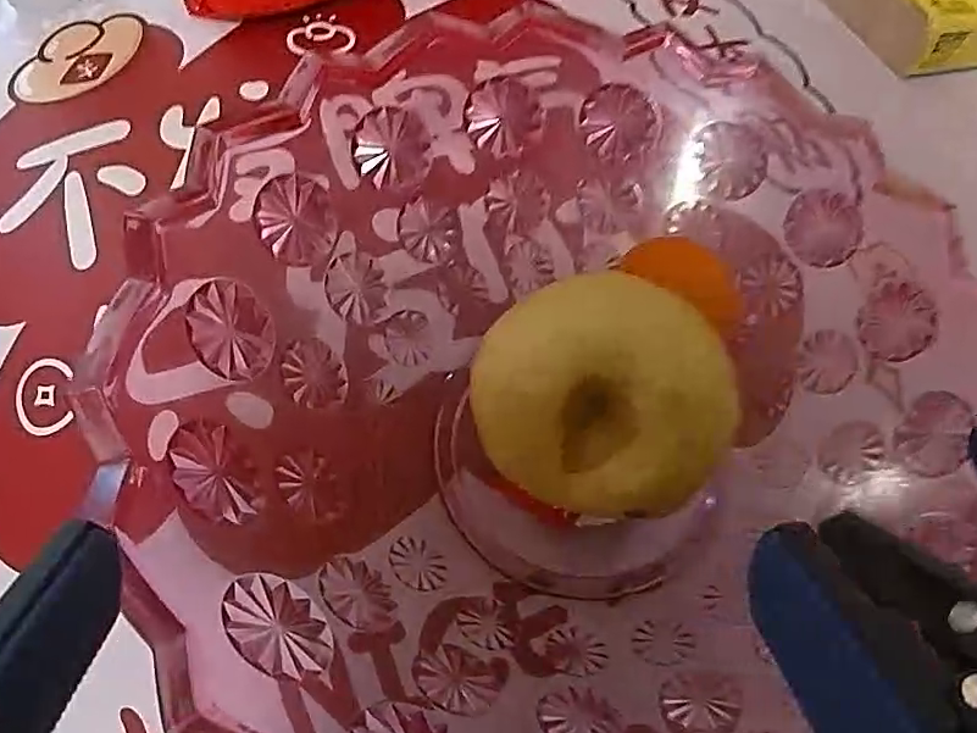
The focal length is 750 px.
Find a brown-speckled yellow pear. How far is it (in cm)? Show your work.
Location: (603, 383)
Edge pixels: (495, 322), (713, 467)
Apparent size = sqrt((713 - 495)**2 + (467 - 322)**2) = 262 px
Real size ~ 6.9 cm
Depth = focal length * real size / apparent size = 750 * 6.9 / 262 = 19.8 cm
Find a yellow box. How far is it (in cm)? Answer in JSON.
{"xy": [934, 15], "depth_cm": 33.4}
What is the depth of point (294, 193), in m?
0.229
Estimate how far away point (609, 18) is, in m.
0.371
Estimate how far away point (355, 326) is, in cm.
24.3
